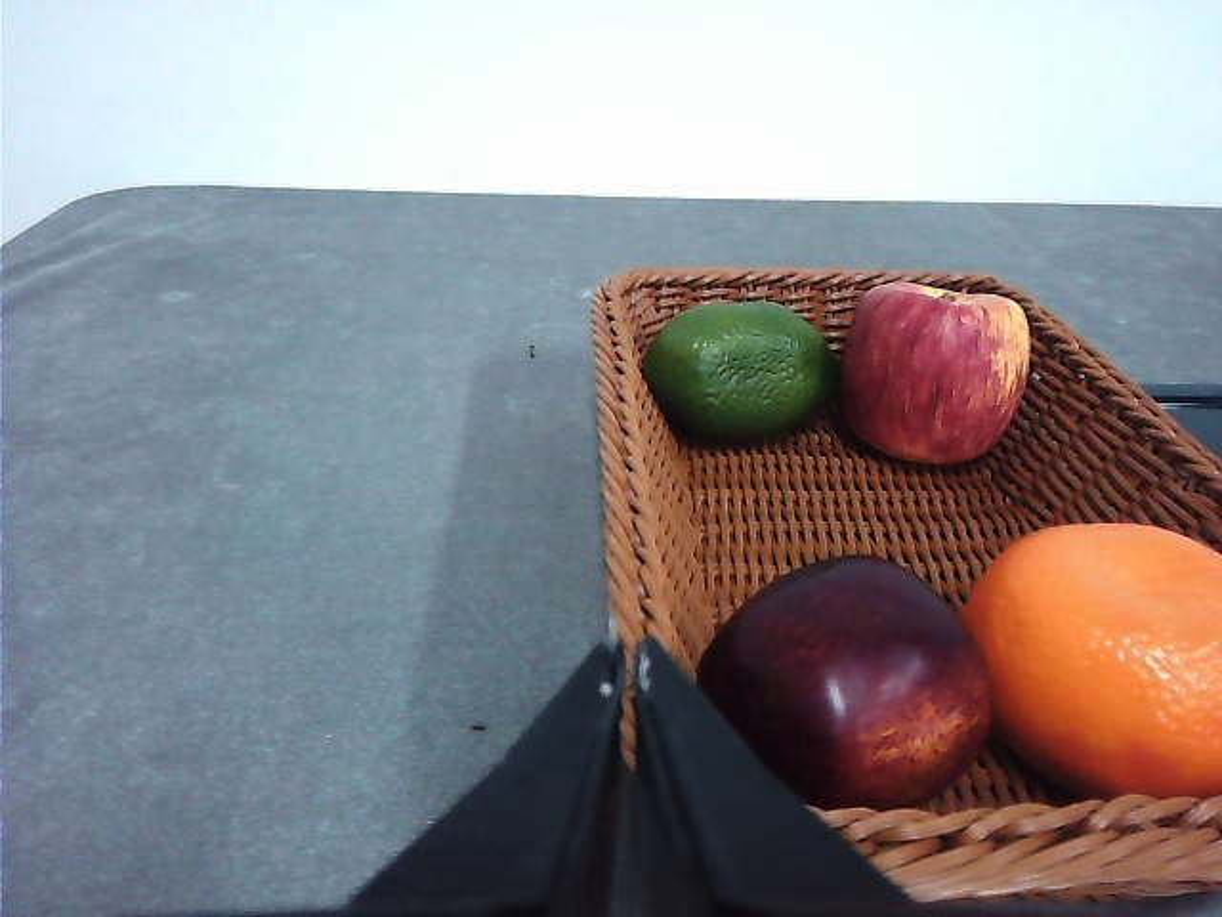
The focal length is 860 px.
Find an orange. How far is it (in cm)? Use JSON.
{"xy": [1093, 619], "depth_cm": 21.0}
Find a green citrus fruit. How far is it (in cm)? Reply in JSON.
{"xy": [736, 371], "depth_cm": 34.5}
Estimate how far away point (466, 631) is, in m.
0.29
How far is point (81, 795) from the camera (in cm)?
23.6
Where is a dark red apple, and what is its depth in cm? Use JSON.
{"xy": [846, 673], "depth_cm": 19.2}
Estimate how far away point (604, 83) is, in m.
0.67
